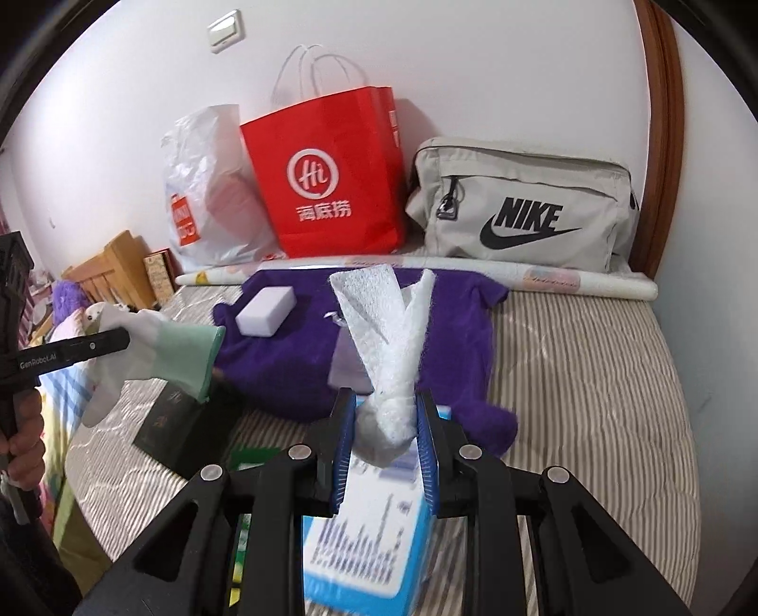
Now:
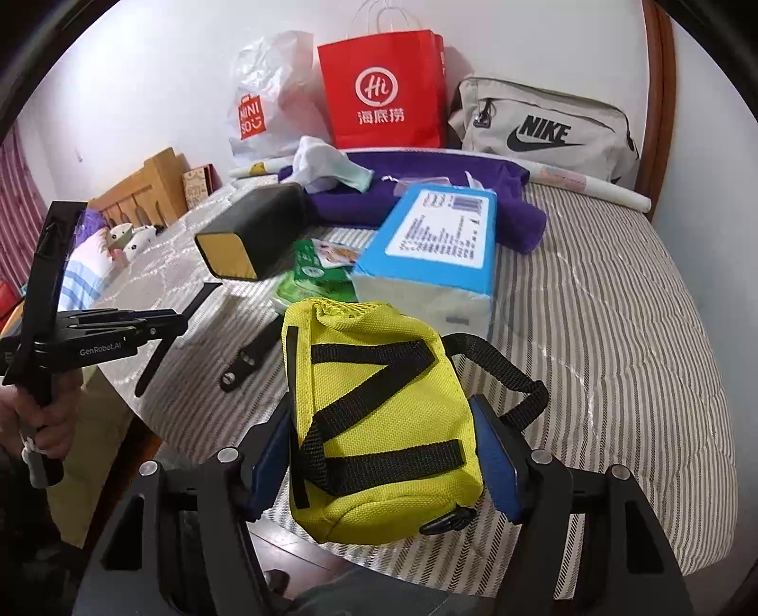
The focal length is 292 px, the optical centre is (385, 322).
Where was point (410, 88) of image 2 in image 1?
[353, 171]
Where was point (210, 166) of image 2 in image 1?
[167, 251]
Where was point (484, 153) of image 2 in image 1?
[450, 260]
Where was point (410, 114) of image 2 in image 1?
[357, 206]
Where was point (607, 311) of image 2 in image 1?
hidden
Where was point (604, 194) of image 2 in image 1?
[602, 291]
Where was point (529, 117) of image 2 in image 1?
[508, 200]
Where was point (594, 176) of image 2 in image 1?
[590, 270]
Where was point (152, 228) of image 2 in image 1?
[125, 307]
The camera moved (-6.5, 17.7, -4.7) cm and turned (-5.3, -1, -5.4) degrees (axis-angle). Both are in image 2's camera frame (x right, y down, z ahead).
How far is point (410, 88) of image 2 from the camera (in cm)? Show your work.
Same point in image 1: (353, 171)
Lens distortion: too large to triangulate
Estimated depth: about 41.0 cm
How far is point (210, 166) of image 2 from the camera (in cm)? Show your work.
Same point in image 1: (167, 251)
Lens distortion: too large to triangulate
Estimated depth: about 77.5 cm
